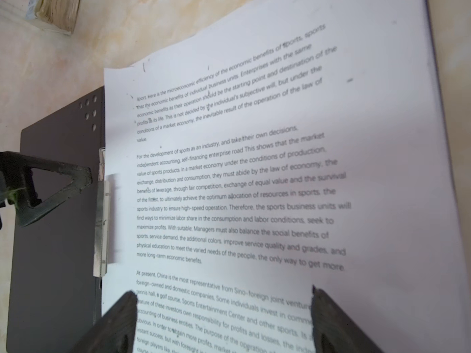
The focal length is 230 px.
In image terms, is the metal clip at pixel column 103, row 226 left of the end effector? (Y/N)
Y

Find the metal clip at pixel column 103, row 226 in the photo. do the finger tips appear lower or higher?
Lower.

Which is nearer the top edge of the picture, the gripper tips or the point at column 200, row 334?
The gripper tips.

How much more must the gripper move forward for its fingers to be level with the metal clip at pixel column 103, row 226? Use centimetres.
10.8 centimetres forward.

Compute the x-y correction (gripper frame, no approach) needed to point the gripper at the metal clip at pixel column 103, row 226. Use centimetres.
10.9 centimetres left / 4.9 centimetres down.

